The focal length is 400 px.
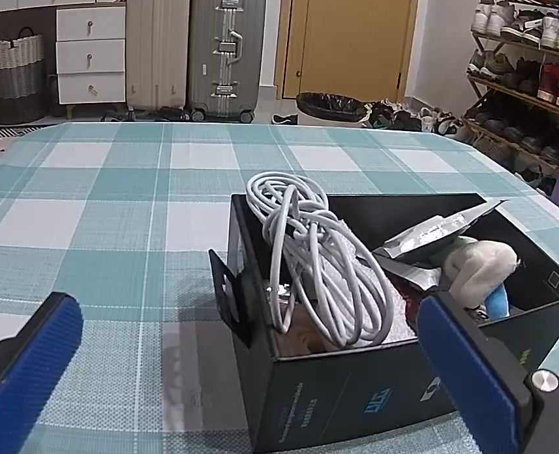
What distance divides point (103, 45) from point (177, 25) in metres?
0.388

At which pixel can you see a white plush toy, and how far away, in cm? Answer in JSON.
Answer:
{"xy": [475, 268], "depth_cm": 21.1}

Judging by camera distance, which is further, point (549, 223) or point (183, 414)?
point (549, 223)

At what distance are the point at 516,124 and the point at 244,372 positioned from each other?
184.0cm

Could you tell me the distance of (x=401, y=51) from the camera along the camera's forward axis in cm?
241.5

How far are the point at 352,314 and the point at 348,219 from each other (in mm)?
115

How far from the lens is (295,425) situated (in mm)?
167

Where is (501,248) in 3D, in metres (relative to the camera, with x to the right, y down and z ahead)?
(0.129, 0.016, 0.207)

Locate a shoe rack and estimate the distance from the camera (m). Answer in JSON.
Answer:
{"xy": [535, 59], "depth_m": 1.437}

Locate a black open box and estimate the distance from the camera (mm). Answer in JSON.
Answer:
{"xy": [357, 398], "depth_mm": 166}

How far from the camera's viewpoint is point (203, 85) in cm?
189.4

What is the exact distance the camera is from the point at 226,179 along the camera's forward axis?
1.399ft

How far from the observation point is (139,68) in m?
1.796

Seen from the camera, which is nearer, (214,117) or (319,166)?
(319,166)

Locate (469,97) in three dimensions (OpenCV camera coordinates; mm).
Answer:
(1115, -712, 2043)

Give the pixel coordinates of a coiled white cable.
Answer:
(319,268)

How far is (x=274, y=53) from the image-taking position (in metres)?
2.276

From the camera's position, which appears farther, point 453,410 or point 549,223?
point 549,223

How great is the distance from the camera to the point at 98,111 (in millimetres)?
1902

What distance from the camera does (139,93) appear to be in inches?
73.48

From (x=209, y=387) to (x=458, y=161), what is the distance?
1.761 feet

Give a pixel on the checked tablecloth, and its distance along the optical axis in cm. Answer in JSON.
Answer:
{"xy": [97, 214], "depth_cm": 33.4}
